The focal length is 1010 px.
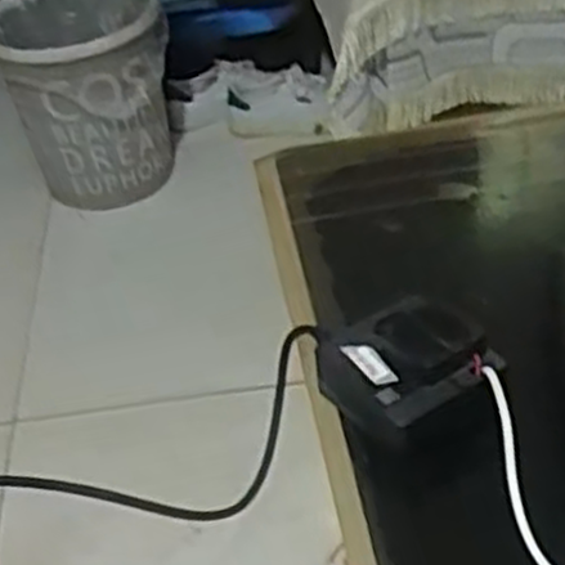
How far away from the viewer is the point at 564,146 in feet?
2.329

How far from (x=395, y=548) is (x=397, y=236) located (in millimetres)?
242

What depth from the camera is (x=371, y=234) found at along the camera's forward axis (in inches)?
25.99

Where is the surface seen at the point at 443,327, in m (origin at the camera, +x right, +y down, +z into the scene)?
(0.080, 0.023, 0.505)

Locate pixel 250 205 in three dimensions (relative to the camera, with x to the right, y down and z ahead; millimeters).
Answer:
(-44, -105, 1395)

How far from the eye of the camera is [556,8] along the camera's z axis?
4.015ft

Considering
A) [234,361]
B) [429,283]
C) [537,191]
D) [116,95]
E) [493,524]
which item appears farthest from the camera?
[116,95]

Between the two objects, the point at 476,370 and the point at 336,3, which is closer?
the point at 476,370

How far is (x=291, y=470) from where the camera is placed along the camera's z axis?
1061 mm

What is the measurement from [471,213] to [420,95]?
0.624m

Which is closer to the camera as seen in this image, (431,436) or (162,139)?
(431,436)

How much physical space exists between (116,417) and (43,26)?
21.04 inches

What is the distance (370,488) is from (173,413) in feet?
2.261

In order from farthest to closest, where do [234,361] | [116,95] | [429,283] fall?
1. [116,95]
2. [234,361]
3. [429,283]

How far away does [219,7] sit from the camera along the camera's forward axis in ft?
4.685

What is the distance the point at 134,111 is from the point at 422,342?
2.904ft

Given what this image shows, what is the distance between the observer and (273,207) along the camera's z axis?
679 millimetres

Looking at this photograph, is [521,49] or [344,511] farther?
[521,49]

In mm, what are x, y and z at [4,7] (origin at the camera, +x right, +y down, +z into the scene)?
(-356, -351, 1326)

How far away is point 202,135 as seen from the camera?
147.0cm

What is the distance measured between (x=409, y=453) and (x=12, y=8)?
98.4cm

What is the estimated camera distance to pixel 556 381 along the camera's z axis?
0.538 metres

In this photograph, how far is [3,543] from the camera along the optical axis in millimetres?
1021
